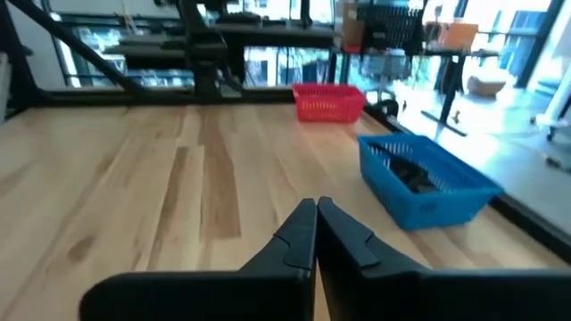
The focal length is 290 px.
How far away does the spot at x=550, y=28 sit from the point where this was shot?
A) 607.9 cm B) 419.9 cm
B) 419.9 cm
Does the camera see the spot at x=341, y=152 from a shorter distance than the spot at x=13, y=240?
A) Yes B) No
B) No
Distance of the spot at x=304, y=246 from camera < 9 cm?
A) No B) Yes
B) Yes
